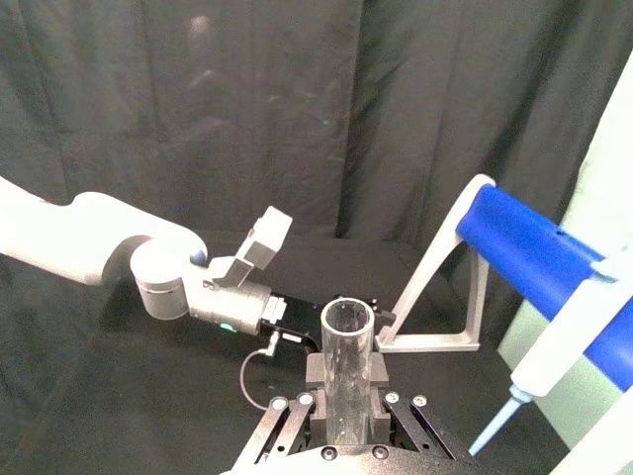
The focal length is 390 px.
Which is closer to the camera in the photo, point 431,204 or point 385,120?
point 385,120

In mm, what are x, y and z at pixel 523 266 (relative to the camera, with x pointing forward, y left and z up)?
(386, -207, -28)

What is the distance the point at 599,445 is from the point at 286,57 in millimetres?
704

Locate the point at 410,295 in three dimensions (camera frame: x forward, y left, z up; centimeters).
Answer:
(54.5, -13.3, -8.0)

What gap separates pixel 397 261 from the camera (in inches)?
33.08

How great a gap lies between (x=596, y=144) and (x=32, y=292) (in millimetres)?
1314

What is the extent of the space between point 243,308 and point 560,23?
0.78 metres

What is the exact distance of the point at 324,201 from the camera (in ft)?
2.84

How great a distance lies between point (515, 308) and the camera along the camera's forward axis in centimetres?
99.3

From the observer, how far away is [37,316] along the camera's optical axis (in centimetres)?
96.3

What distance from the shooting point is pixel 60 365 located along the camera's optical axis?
1031mm

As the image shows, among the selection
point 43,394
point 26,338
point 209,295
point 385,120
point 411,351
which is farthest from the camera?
point 43,394

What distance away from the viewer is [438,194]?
0.87 meters

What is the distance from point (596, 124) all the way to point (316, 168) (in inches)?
22.62

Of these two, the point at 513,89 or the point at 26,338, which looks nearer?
the point at 513,89

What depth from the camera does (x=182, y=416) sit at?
444 millimetres

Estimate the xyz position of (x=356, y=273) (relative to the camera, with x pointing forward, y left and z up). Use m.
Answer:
(0.781, -0.081, -0.071)

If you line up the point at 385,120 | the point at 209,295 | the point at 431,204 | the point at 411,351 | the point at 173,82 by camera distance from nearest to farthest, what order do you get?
the point at 209,295 < the point at 411,351 < the point at 173,82 < the point at 385,120 < the point at 431,204

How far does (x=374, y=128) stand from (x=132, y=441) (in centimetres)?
67.3

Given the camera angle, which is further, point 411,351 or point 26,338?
point 26,338

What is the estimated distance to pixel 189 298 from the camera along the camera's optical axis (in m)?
0.42

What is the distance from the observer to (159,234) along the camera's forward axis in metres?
0.45

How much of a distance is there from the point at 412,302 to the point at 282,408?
1.402 ft
